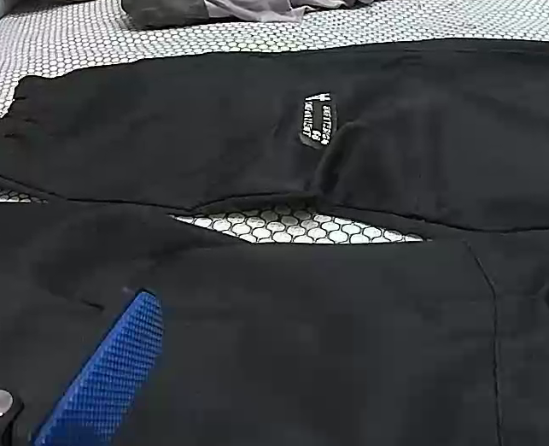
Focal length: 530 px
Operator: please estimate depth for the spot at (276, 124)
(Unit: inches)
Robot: roughly 14.3 inches
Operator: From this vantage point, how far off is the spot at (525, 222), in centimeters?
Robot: roughly 26.1 centimeters
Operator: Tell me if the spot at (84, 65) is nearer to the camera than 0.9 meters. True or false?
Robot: true
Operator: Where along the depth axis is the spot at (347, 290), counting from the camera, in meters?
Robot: roughly 0.236 meters
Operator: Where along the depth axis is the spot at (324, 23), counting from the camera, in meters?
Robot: roughly 0.593 meters
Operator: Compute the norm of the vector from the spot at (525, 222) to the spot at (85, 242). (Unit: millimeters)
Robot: roughly 236 millimeters
